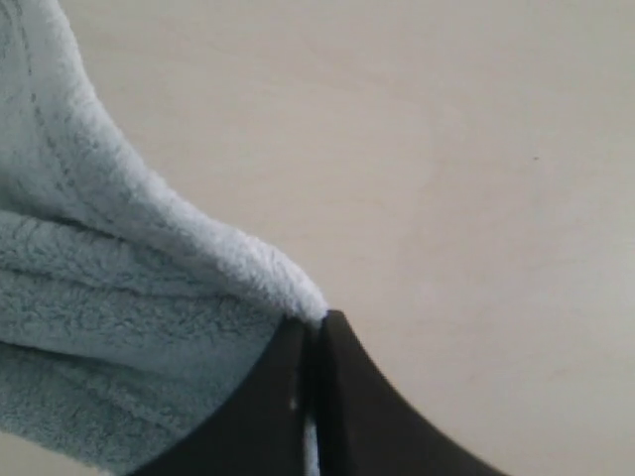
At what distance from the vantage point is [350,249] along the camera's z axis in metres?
0.231

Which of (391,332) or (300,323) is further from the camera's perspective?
(391,332)

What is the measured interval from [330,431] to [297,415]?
0.011 meters

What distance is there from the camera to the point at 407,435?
0.226 ft

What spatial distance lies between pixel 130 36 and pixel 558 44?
0.757 feet

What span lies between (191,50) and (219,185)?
6.6 cm

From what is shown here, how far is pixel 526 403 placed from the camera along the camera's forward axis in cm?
23.9

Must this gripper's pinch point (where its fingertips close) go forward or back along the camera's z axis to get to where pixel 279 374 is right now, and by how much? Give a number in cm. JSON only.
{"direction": "back", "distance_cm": 3.4}

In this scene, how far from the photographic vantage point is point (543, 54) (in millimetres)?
278

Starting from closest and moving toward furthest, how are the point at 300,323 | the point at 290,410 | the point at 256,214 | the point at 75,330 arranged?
the point at 290,410, the point at 300,323, the point at 75,330, the point at 256,214

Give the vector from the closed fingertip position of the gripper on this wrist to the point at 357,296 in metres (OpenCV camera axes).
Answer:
(0.020, 0.005, 0.108)

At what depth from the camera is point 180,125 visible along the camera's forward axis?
0.726ft

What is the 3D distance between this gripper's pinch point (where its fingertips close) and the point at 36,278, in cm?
8.6

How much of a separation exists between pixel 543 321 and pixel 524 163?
83mm

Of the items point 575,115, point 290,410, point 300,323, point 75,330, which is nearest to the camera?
point 290,410

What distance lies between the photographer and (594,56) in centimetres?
28.8

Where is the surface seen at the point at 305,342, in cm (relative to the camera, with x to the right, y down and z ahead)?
(-0.2, 2.6, 10.0)

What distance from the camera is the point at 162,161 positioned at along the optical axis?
21.7cm

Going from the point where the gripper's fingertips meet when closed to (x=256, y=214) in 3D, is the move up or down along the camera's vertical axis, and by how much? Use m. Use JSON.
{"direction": "up", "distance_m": 0.033}

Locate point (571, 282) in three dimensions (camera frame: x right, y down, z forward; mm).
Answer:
(132, 34, 257)

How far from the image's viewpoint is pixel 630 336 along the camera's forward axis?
0.260m

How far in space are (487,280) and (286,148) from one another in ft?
0.392

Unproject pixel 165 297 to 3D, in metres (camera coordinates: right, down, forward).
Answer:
(-0.044, 0.023, 0.143)

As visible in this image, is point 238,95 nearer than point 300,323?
No

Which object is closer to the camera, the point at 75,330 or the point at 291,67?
the point at 75,330

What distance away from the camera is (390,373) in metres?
0.226

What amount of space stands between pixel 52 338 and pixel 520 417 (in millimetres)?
208
